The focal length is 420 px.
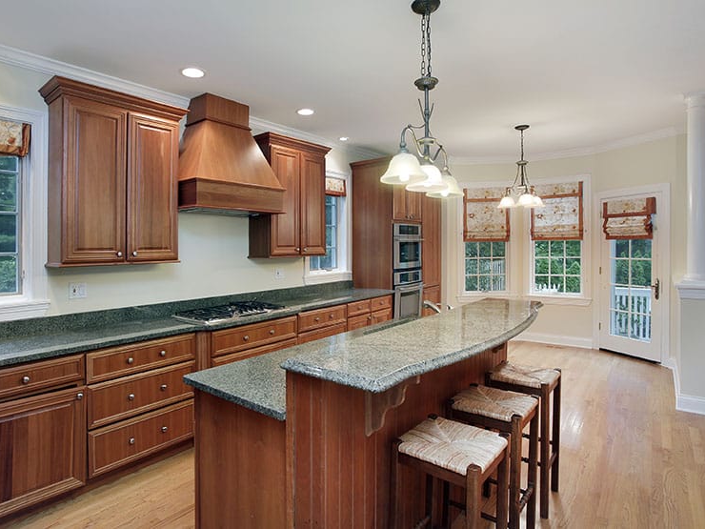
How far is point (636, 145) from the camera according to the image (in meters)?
4.99

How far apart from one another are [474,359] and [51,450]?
2.39 m

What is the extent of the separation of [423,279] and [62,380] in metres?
3.99

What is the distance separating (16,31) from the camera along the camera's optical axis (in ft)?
7.81

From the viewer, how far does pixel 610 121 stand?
4276 millimetres

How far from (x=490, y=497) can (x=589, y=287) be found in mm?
4185

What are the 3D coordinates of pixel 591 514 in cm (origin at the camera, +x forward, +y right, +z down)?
(222, 128, 134)

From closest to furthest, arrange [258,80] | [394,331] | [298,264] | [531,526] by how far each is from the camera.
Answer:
[394,331]
[531,526]
[258,80]
[298,264]

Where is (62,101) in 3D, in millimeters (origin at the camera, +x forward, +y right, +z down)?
(2564, -1769, -994)

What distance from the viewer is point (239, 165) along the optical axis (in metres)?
3.36

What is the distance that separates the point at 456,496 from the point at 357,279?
3159 millimetres

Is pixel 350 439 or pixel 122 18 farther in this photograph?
pixel 122 18

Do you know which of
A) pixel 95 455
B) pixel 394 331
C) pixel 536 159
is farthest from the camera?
pixel 536 159

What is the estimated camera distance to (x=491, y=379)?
2.35m

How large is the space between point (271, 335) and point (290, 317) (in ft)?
0.84

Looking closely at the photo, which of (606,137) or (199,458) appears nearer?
(199,458)

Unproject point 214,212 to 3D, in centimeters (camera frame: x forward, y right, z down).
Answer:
(361, -118, -45)

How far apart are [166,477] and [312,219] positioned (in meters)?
2.54

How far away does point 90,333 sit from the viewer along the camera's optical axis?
2.69 metres

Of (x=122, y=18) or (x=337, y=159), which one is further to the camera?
(x=337, y=159)

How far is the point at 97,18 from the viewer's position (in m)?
2.27

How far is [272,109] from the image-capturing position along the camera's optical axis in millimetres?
3761

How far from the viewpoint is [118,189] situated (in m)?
2.80
